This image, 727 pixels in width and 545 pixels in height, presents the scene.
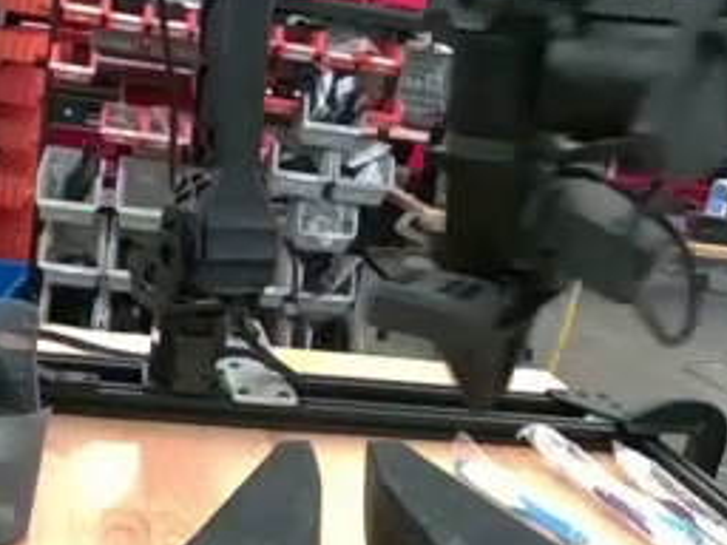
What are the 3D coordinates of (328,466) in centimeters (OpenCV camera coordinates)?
(-2.6, 13.2, 62.2)

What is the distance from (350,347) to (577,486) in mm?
1757

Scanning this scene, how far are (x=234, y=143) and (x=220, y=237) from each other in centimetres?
6.4

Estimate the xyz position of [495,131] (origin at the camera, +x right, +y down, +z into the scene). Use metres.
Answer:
(0.060, -0.065, 0.444)

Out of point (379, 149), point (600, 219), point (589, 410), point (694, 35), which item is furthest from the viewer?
point (379, 149)

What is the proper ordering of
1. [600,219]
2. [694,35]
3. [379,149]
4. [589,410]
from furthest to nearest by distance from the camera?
[379,149] → [589,410] → [600,219] → [694,35]

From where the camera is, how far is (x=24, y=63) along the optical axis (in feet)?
7.533

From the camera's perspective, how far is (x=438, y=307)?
0.423 meters

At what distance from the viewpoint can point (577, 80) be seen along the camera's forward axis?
0.414 metres

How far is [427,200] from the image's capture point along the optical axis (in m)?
2.294

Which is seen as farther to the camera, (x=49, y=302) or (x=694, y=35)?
(x=49, y=302)

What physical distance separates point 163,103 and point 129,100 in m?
0.085

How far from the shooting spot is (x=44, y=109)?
89.21 inches

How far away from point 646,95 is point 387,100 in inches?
76.19

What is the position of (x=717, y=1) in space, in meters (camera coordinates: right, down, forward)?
(0.138, -0.107, 0.390)

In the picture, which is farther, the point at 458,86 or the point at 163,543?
the point at 163,543

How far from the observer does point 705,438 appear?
0.770 m

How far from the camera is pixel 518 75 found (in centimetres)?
43.3

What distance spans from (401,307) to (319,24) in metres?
1.830

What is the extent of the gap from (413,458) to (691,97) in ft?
1.072

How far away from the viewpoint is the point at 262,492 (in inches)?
3.41

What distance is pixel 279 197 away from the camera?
2.211 metres

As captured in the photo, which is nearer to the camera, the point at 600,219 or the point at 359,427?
the point at 600,219
